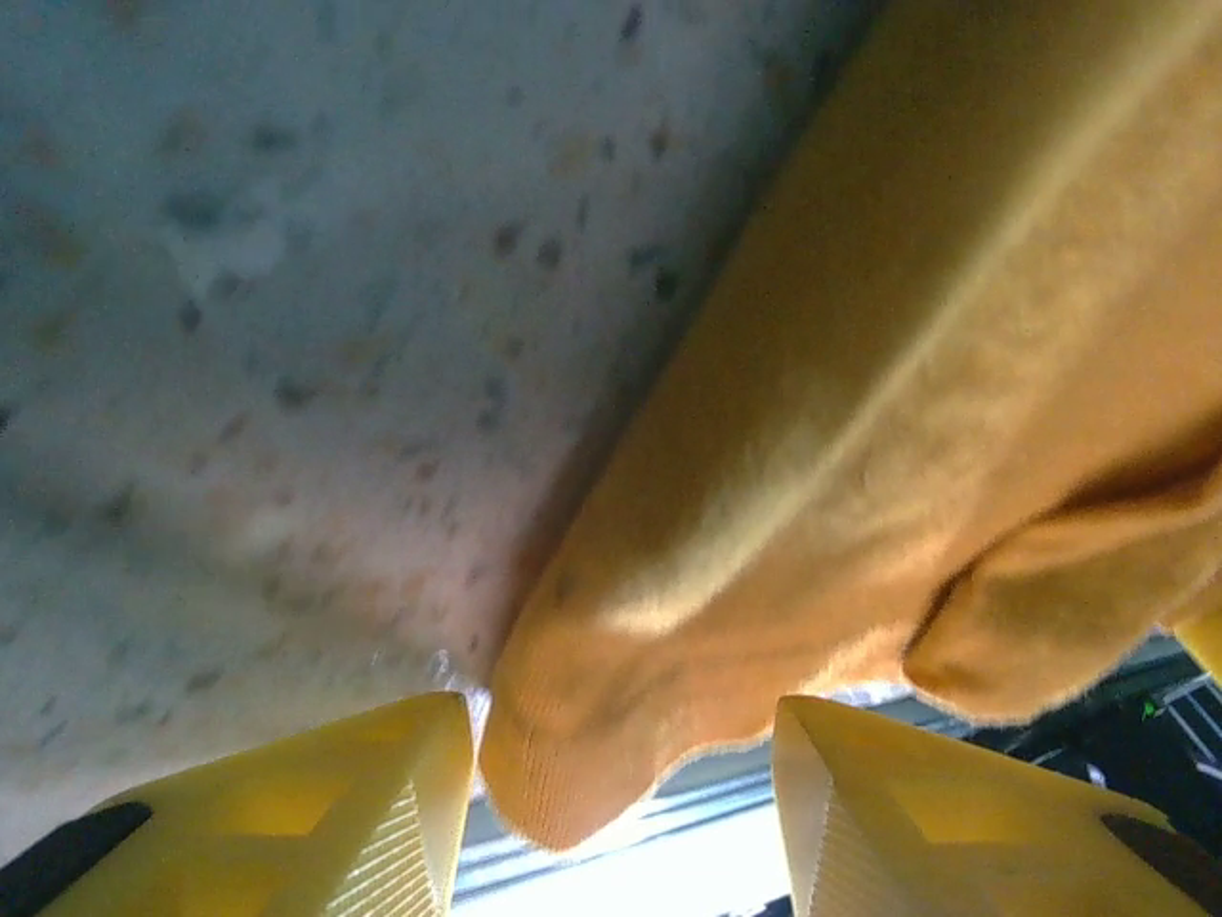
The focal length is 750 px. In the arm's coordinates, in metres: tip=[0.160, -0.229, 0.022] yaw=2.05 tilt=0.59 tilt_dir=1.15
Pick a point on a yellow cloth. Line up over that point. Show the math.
Yellow cloth: pixel (923, 449)
Going straight down, the gripper lands at: (611, 708)
Error right in the image ≈ 0.041 m
Error up in the image ≈ 0.028 m
Image right, in the arm's axes = (cos(yaw), sin(yaw)) = (cos(2.05), sin(2.05)) = (-0.461, 0.887)
Image up, in the arm's axes = (-sin(yaw), cos(yaw)) = (-0.887, -0.461)
Move = error right · image right + error up · image up = 0.041 · (-0.461, 0.887) + 0.028 · (-0.887, -0.461) = (-0.044, 0.023) m
Goal = tip + move = (0.160, -0.229) + (-0.044, 0.023) = (0.116, -0.206) m
Distance to move = √((-0.044)² + 0.023²) = 0.050 m
Already lined up (within 0.02 m)? 0.050 ≥ 0.02, so no
